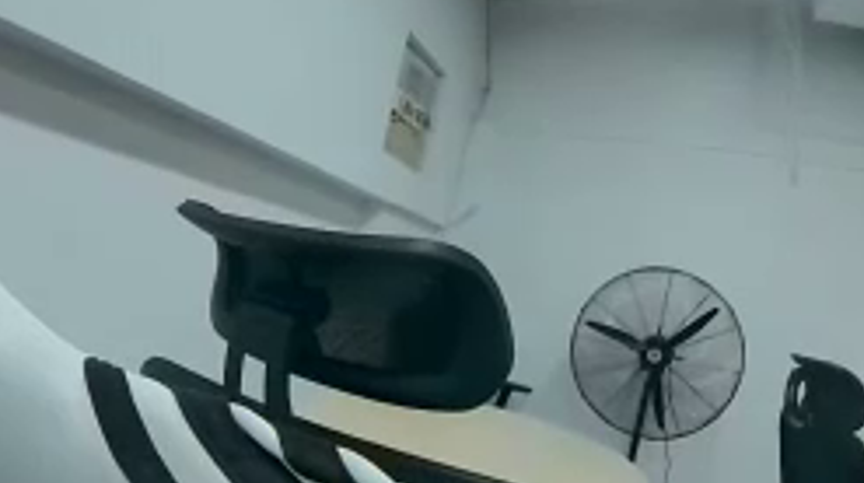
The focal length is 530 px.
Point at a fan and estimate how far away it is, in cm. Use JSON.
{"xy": [655, 351], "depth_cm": 227.4}
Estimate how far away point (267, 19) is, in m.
1.53
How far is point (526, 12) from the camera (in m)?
3.07
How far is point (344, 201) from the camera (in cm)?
234.5
